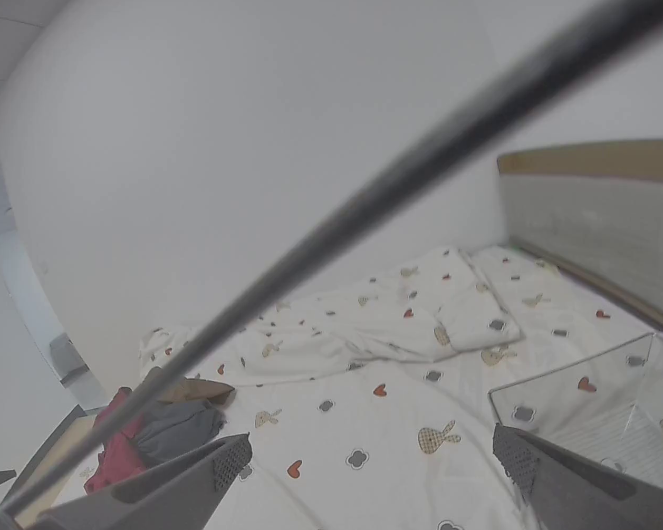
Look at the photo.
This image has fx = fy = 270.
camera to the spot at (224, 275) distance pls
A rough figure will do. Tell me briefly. The z-distance from the camera to the spot at (224, 275) is 1348 mm.
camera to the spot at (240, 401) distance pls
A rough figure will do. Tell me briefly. The z-distance from the camera to the spot at (240, 401) is 796 mm.
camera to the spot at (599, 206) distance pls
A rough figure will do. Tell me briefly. The z-distance from the camera to the spot at (599, 206) is 521 mm.
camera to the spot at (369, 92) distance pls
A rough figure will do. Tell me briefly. The z-distance from the camera to the spot at (369, 92) is 1075 mm.
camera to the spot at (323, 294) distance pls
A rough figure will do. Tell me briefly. The z-distance from the camera to the spot at (323, 294) is 1233 mm.
